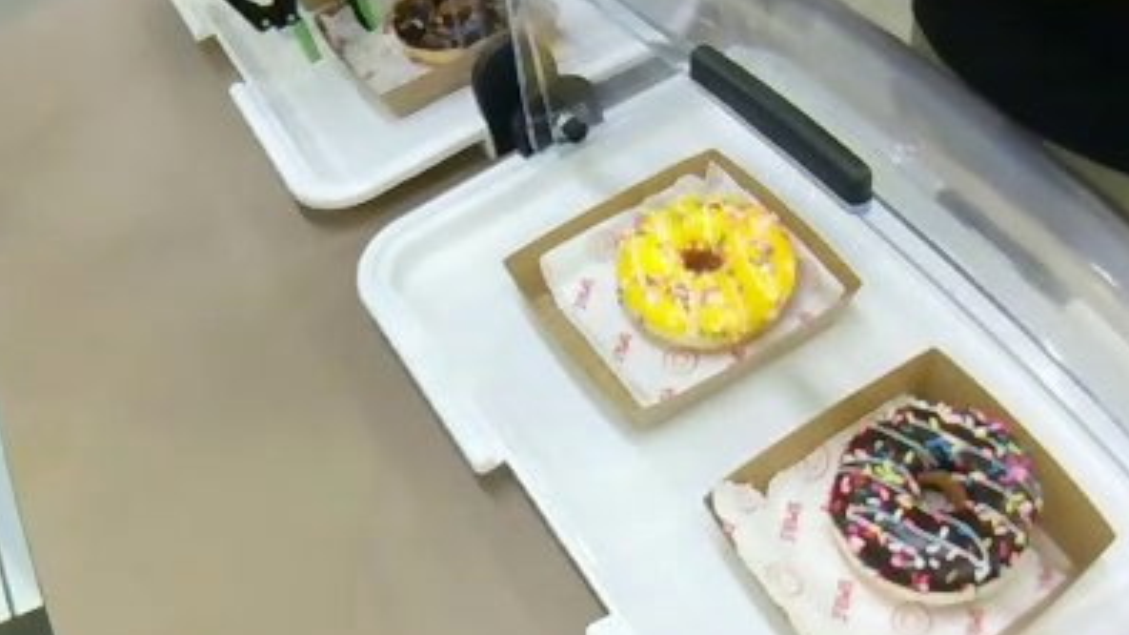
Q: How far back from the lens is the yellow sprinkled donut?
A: Roughly 0.526 m.
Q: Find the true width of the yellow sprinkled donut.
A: Roughly 0.093 m.
